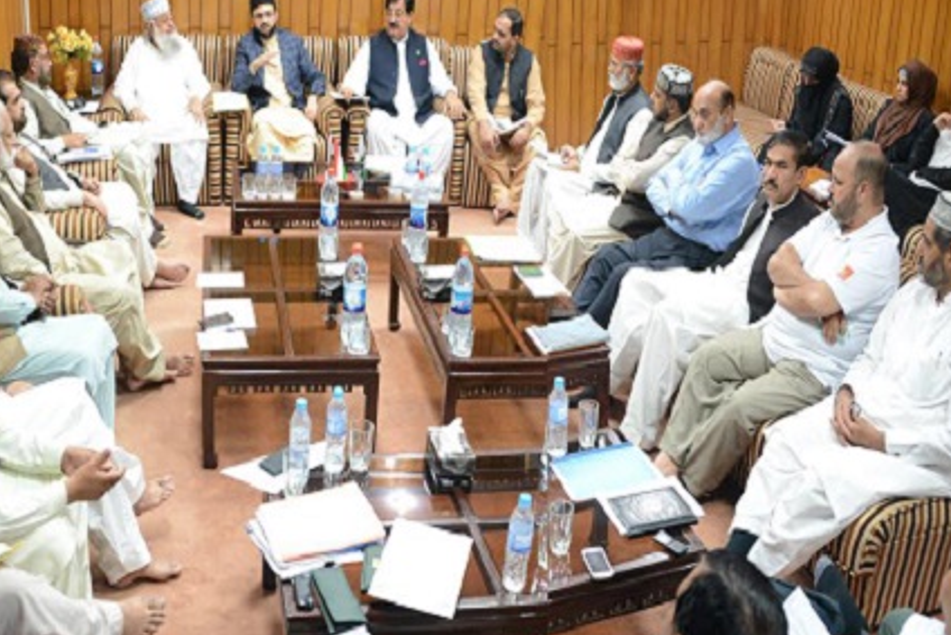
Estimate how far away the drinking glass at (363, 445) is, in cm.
389.5
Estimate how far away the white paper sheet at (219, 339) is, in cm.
483.2
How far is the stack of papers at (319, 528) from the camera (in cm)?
354.1
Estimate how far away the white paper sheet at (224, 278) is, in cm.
539.5
